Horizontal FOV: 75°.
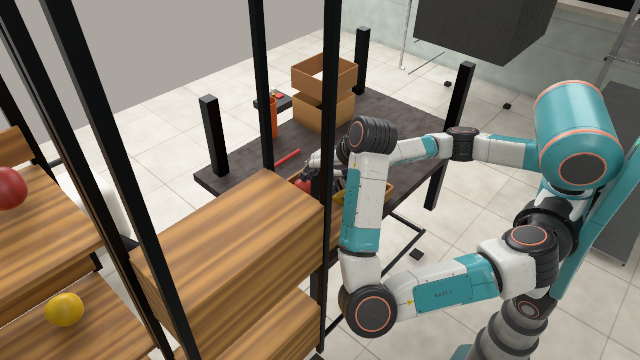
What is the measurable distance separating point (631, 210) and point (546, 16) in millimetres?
1371

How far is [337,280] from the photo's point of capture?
211.8 cm

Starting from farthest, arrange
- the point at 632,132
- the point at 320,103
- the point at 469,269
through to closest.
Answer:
the point at 632,132 → the point at 320,103 → the point at 469,269

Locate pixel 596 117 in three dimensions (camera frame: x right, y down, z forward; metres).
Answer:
(0.506, -0.114, 0.759)

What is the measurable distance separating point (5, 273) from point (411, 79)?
347.3 cm

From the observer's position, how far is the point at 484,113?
3348 mm

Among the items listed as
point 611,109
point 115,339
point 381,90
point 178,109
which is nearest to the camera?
point 115,339

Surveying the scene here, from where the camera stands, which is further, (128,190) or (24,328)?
(24,328)

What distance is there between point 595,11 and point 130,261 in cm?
331.5

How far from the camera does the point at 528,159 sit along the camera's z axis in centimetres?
112.6

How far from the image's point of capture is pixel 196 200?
8.320 ft

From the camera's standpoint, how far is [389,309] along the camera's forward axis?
747 mm

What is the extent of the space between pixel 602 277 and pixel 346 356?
1.423 meters

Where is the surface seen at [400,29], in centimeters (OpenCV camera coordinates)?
(79.4, -148.5, 409.3)

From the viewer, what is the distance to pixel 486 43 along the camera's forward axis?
8.472ft

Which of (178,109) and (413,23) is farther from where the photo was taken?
(413,23)

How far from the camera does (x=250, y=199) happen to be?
803 millimetres

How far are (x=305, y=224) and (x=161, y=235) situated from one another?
256mm

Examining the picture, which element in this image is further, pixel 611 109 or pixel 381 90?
pixel 381 90

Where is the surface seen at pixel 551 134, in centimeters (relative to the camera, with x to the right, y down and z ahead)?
(43.3, -8.5, 77.6)

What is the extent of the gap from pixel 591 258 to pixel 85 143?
329.0 cm

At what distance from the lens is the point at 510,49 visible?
99.87 inches

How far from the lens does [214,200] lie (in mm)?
799
